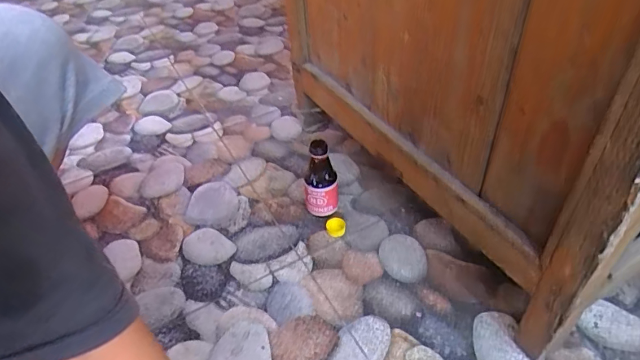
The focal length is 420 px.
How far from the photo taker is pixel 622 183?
1.066 ft

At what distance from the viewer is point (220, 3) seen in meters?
1.76

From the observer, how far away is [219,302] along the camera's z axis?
608mm

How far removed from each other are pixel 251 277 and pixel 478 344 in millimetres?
325

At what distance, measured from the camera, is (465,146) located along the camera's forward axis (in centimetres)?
52.8

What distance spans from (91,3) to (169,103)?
1.09 meters

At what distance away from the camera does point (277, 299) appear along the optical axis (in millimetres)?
607

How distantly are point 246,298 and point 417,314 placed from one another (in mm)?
241

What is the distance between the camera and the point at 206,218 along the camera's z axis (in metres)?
0.75

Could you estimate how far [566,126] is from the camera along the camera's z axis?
0.37m

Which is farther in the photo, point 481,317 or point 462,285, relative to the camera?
point 462,285

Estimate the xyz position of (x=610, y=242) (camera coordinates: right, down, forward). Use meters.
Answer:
(0.243, 0.053, 0.355)

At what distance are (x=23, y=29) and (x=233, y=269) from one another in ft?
1.32

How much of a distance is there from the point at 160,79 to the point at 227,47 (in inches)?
10.30

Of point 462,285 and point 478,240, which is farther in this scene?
point 462,285

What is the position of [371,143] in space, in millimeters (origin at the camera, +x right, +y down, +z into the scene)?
(80, -57, 658)

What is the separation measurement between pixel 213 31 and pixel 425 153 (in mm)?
1103

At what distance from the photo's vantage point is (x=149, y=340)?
0.29 m

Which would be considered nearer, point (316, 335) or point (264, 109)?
point (316, 335)

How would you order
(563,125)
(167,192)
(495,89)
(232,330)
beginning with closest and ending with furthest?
1. (563,125)
2. (495,89)
3. (232,330)
4. (167,192)

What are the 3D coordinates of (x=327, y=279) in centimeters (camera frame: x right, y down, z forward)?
(1.0, 14.5, 62.1)

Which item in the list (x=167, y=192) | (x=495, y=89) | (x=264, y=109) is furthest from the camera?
(x=264, y=109)

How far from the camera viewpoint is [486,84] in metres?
0.45
